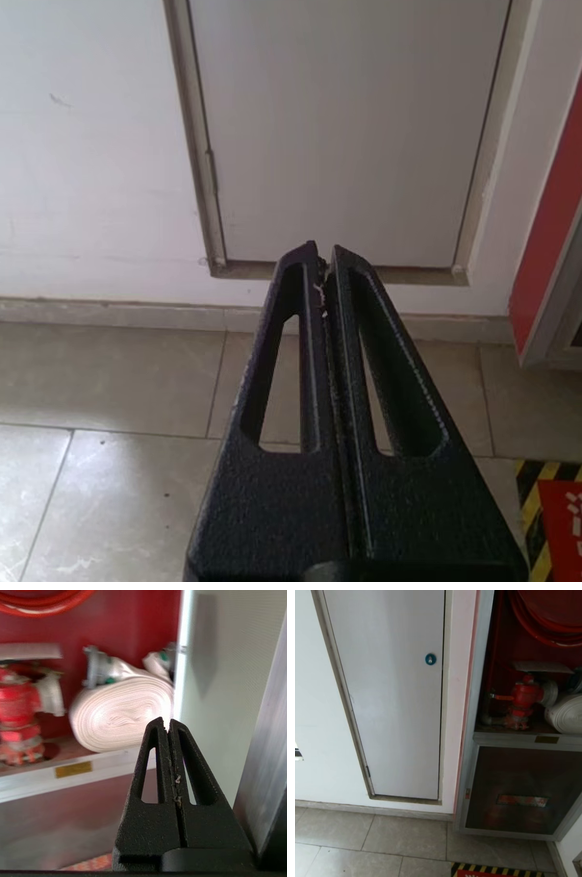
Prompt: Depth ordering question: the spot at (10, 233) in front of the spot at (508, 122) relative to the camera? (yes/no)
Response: no

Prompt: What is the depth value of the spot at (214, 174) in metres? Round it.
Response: 1.2

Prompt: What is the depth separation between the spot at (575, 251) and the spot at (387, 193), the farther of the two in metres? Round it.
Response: 0.2

